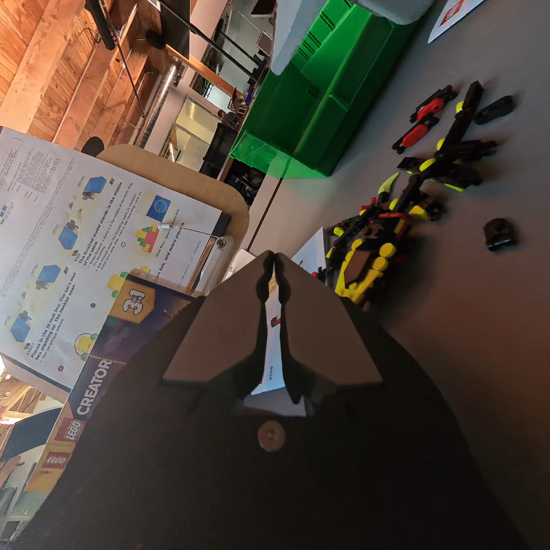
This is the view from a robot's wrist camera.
Prompt: What's the z-distance of pixel column 375, row 337 from the camera (cm)? Tell me briefly.
Response: Pixel column 375, row 337 sits about 7.8 cm away.

Prompt: Report the depth value at pixel column 458, row 365. Answer in cm. Tell me briefly.
Response: Looks like 9.2 cm.

Prompt: How far from the camera would you say pixel column 539, row 547 is (cm)? Tell me briefly.
Response: That's 6.1 cm.

Prompt: From the camera, how far is pixel column 247, row 360 (cm)? Tell me briefly.
Response: About 7.0 cm.

Prompt: How far is pixel column 162, row 346 from where the picture was taken (cm)? Tell me briefly.
Response: Close to 7.4 cm.

